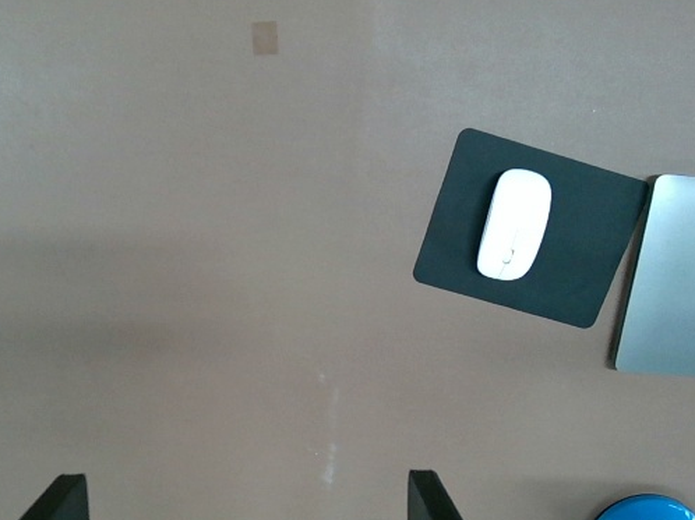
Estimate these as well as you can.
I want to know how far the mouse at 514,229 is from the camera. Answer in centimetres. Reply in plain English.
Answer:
52.8 cm from the camera.
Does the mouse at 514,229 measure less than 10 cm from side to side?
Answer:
Yes.
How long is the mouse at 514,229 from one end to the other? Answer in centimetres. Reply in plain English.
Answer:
About 11.0 cm.
